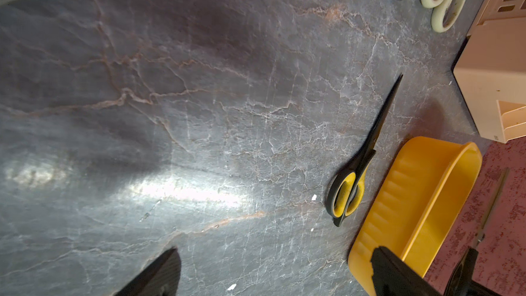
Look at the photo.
Measuring the black scissors at (346, 192)'s sideways offset from the gripper along the camera's right-to-left axis, is it negative or positive? negative
Suppose two copies of the yellow storage box at (429, 182) slid sideways at the same speed in opposite directions. Which way, right or left, is the one that exits the photo last going? left
